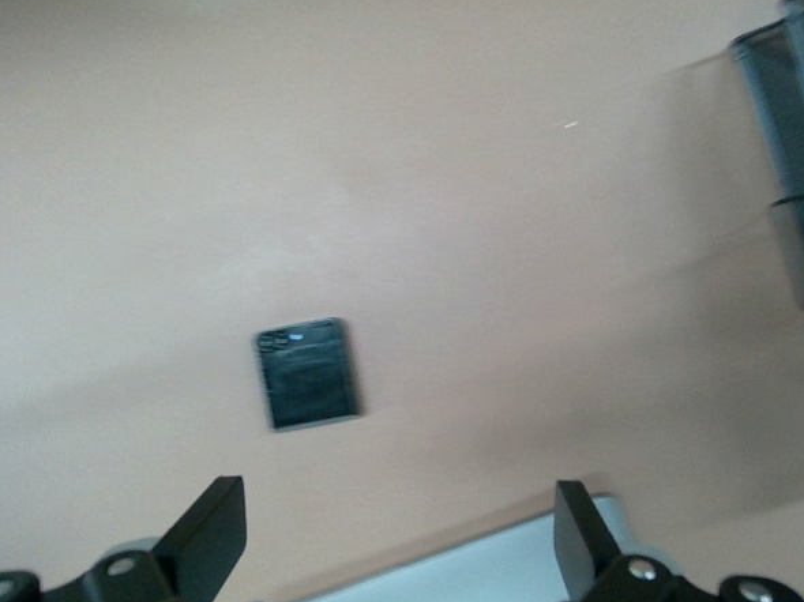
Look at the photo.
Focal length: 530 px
In this image, the shut silver laptop at (477, 572) sits on the gripper's right.
Measured sideways from the fingers, the position of the squarish black folded phone at (308, 372) is 95 mm left.
Moving straight along its axis, the tool tip reaches the level of the squarish black folded phone at (308, 372) after 273 mm.
The approach-axis offset between the TCP and the shut silver laptop at (477, 572) is 248 mm.
